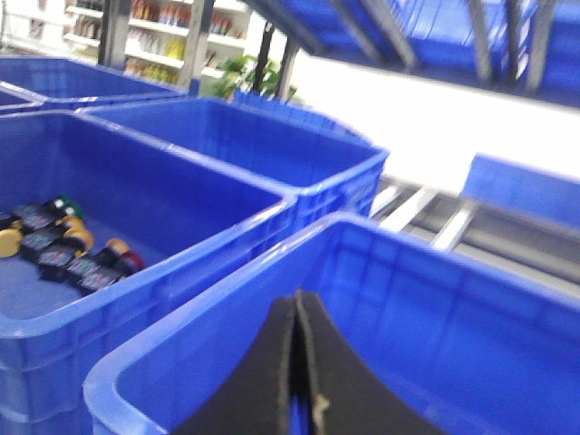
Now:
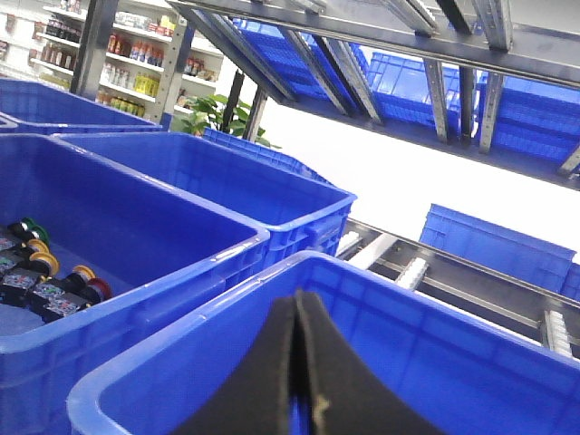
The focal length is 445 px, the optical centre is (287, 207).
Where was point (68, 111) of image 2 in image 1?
[96, 84]
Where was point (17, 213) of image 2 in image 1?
[52, 191]
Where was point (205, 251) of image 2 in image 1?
[233, 218]
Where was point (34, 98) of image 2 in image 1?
[63, 74]
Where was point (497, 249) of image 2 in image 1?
[548, 197]
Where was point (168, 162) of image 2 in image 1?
[195, 129]
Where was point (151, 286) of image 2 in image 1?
[173, 261]
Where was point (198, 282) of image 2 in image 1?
[222, 253]
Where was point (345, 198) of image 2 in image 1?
[378, 154]
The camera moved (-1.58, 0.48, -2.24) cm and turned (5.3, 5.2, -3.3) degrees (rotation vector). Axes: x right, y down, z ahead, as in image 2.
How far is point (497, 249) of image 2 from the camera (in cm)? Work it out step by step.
Same point in image 1: (548, 197)
Lens distortion: small
With the camera's turn undone = (548, 197) rotated by (-5.3, -5.2, 3.3) degrees = (496, 251)
Disparity in y = 251 − 249 = 2 px, too small to triangulate
Depth by eye ≈ 141.4 cm
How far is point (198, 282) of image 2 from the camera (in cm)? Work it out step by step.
Same point in image 1: (222, 253)
Lens distortion: small
With the camera's turn undone = (222, 253) rotated by (-5.3, -5.2, 3.3) degrees = (175, 291)
Disparity in x = 175 − 198 = -23 px
Pixels from centre = 175 − 287 = -112 px
Depth = (focal length × move right − pixels from centre × move ahead) ÷ disparity = (445 × (-1.58) − (-112) × (-2.24)) ÷ (-23) = (-703.1 − 250.88) ÷ (-23) = -953.98 ÷ (-23) = 41.5 cm
